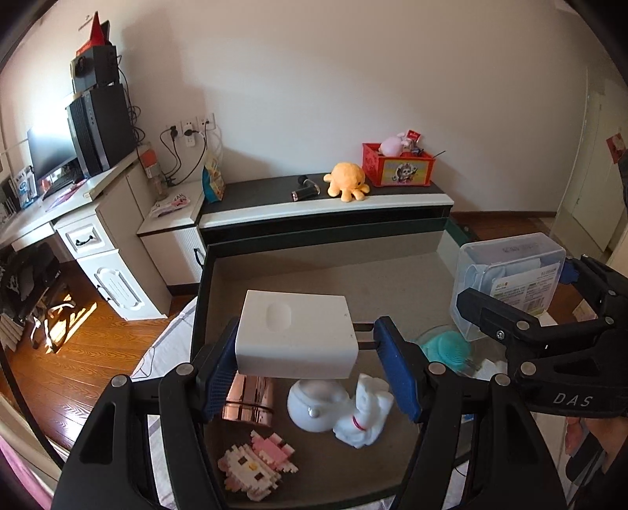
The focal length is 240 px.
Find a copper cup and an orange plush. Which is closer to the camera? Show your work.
Copper cup: at (247, 400), depth ≈ 13.5 cm
Orange plush: at (347, 183), depth ≈ 96.9 cm
Depths: 13.5 < 96.9
Closer to the camera: copper cup
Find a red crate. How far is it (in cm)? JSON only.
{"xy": [397, 169], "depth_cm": 104.2}
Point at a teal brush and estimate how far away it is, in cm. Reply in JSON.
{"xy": [444, 349], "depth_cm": 16.3}
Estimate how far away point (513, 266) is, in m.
0.105
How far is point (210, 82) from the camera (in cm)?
82.1
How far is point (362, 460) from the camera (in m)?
0.129
